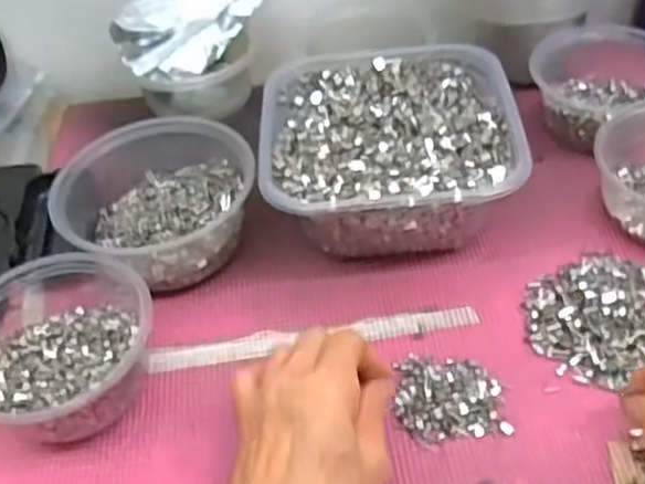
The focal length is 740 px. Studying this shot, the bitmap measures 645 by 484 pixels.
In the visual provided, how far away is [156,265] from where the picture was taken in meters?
0.500

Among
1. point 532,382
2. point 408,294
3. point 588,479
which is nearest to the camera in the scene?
point 588,479

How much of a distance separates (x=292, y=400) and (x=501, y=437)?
0.140 meters

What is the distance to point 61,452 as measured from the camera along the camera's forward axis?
441mm

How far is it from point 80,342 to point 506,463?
25.4 cm

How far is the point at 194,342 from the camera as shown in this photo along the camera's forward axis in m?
0.494

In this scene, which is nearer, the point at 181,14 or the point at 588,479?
the point at 588,479

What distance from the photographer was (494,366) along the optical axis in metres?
0.449

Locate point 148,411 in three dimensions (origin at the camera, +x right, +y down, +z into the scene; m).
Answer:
(-0.106, 0.103, 0.455)

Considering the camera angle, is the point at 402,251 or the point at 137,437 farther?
the point at 402,251

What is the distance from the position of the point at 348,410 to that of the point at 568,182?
0.298 meters

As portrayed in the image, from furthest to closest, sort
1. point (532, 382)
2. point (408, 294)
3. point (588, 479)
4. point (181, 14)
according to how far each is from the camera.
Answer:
point (181, 14) > point (408, 294) > point (532, 382) > point (588, 479)

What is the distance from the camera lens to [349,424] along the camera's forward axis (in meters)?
0.340

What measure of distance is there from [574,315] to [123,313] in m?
0.279

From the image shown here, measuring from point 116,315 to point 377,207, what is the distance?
0.174 m

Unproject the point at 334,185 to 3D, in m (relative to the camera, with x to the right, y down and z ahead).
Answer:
(0.007, -0.036, 0.475)

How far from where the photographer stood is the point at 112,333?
0.444 meters

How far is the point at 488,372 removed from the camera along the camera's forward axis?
442 millimetres

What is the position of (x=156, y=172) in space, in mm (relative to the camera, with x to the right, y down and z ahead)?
(-127, -53, 573)

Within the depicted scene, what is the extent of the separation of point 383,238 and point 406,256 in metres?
0.033

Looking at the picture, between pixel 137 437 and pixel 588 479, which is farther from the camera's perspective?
pixel 137 437

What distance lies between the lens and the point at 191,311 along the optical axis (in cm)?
50.5

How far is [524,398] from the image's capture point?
43.2cm
